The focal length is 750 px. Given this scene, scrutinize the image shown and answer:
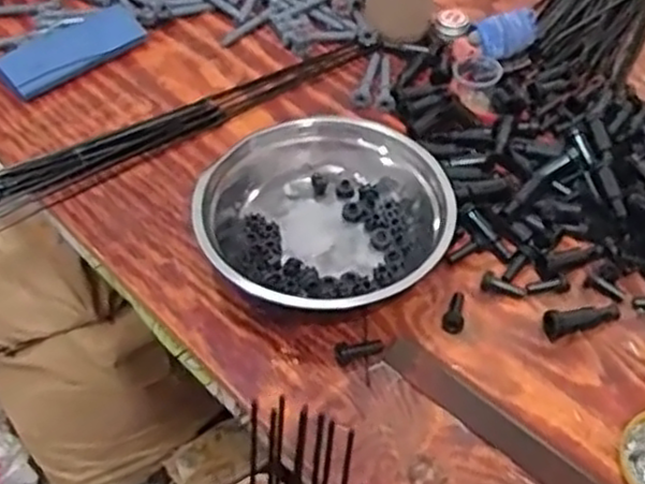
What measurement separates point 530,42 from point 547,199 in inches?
9.88

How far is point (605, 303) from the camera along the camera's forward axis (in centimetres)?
66.1

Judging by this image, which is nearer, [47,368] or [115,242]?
[115,242]

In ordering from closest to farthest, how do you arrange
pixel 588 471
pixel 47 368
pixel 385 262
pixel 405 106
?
pixel 588 471 < pixel 385 262 < pixel 405 106 < pixel 47 368

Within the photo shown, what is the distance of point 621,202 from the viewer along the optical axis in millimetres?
686

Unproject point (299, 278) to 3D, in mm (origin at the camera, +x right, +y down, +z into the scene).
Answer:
(-19, 31, 653)

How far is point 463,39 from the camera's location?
0.88 m

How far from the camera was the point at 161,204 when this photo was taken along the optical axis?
28.83 inches

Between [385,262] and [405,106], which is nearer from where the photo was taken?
[385,262]

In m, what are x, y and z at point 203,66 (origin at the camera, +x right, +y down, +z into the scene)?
(-0.138, -0.206, 0.880)

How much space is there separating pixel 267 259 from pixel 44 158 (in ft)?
0.87

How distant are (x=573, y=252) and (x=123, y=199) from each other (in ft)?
1.41

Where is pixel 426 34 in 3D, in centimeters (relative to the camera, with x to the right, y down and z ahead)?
(12.8, -25.5, 91.2)

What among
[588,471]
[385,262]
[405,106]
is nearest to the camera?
[588,471]

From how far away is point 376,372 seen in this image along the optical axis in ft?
2.02

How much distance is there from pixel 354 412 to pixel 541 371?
0.16 meters

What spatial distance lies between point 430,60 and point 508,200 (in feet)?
0.79

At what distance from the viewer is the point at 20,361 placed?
1.14m

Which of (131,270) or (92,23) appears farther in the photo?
(92,23)

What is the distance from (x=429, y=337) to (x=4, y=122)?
49.3cm

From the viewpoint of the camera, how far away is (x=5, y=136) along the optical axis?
78.8 cm

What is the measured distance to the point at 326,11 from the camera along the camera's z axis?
92.4 cm

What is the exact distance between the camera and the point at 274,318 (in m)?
0.66
